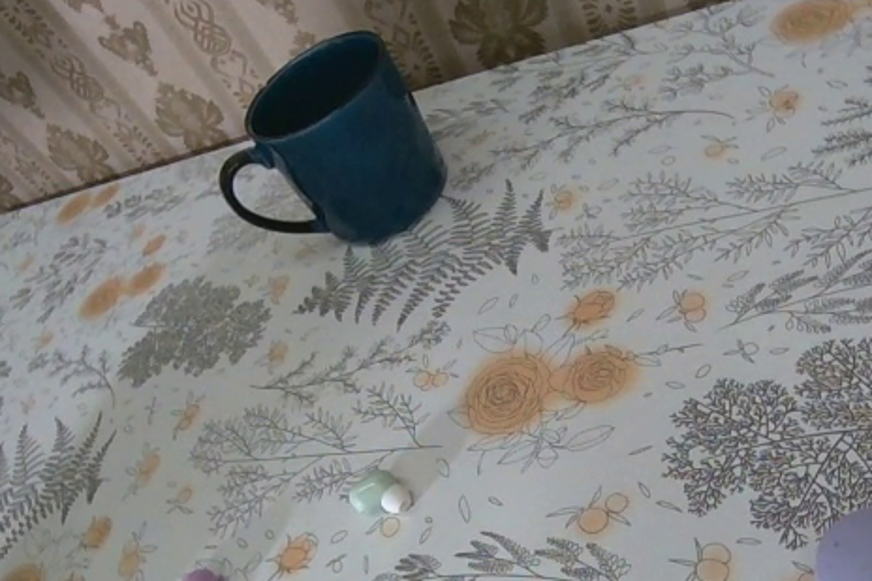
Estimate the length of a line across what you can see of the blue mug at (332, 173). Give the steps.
Actual span ≈ 11.0 cm
Edge pixels: (278, 74), (369, 241)
Span in pixels = √((369 - 278)² + (241 - 74)²) = 190 px
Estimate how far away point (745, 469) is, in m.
0.27
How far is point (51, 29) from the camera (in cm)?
56.3
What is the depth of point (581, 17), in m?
0.47
